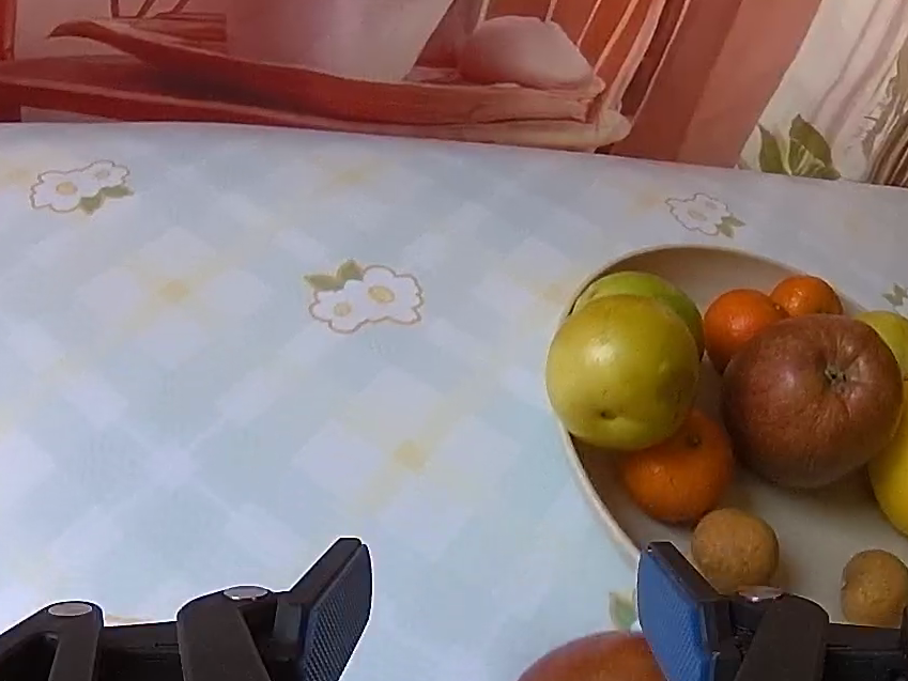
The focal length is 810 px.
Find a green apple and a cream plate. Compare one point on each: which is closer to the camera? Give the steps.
Green apple: pixel (619, 366), depth ≈ 22.3 cm
Cream plate: pixel (821, 525), depth ≈ 27.6 cm
Compare the depths: 22.3 < 27.6
Closer: green apple
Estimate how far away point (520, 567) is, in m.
0.240
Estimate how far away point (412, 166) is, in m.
0.370
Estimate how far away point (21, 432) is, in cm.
22.0
